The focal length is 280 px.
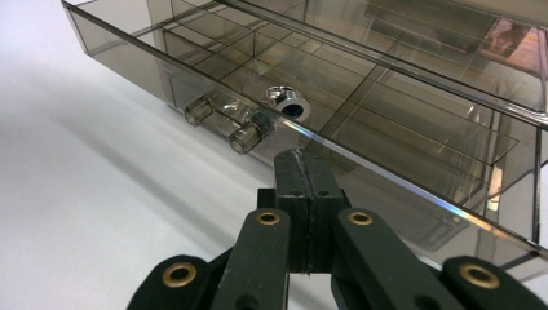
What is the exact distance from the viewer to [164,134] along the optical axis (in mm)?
224

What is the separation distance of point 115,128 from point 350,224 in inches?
8.46

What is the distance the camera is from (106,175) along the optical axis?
7.60 inches

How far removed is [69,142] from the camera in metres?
0.21

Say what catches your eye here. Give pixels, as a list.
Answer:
- shiny metal bushing (290, 102)

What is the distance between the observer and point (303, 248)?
0.08 metres

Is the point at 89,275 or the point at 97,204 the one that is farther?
the point at 97,204

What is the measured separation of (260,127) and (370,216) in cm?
6.4

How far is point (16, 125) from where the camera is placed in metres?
0.21

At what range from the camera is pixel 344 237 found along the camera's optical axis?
6.5 cm

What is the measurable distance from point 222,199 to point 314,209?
0.404 feet

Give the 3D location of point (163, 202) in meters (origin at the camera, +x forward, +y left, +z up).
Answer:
(0.184, 0.072, -0.031)

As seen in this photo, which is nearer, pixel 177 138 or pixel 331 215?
pixel 331 215

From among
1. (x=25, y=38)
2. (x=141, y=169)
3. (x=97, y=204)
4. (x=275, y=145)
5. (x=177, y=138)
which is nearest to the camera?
(x=275, y=145)

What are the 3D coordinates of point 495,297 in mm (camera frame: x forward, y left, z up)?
(48, -39, -25)

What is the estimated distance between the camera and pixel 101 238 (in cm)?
16.4

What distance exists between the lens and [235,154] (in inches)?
8.55

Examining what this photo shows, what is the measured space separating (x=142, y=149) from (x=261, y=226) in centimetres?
17.4
